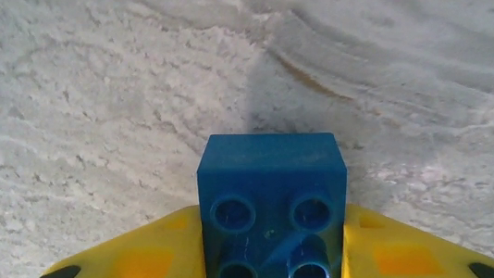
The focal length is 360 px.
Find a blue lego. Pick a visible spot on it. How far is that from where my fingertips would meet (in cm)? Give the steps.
Where the fingertips would meet: at (270, 228), depth ≈ 9.3 cm
Blue lego: at (272, 188), depth ≈ 7.8 cm
Forward = object depth - fingertip depth = 7.8 - 9.3 = -1.5 cm
Right of the fingertips ≈ 0.0 cm
Down from the fingertips ≈ -1.4 cm
Distance = sqrt(forward^2 + right^2 + down^2) = sqrt((-1.5)^2 + 0.0^2 + (-1.4)^2) = 2.1 cm
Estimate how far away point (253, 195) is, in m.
0.079
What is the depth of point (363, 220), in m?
0.081
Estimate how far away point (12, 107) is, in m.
0.096
